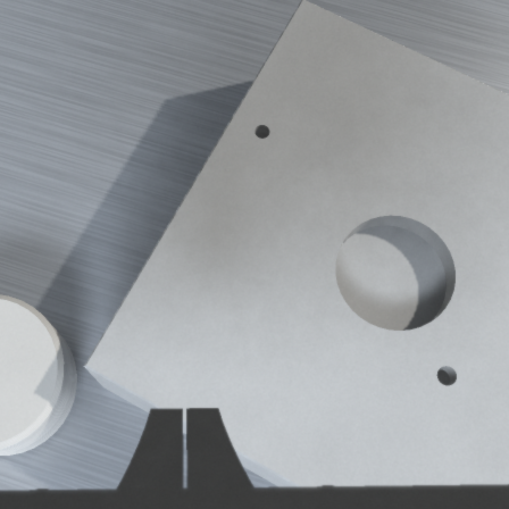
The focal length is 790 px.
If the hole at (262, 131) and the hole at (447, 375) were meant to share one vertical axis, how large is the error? 8 centimetres.
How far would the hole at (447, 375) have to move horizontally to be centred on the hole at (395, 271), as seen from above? 3 centimetres.
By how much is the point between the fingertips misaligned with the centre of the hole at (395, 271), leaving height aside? 7 centimetres.
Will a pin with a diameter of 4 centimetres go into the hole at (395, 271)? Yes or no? No.
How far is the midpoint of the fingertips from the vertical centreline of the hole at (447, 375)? 7 centimetres.
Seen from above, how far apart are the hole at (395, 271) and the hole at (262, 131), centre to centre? 5 centimetres.
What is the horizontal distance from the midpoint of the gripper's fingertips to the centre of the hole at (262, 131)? 8 centimetres.
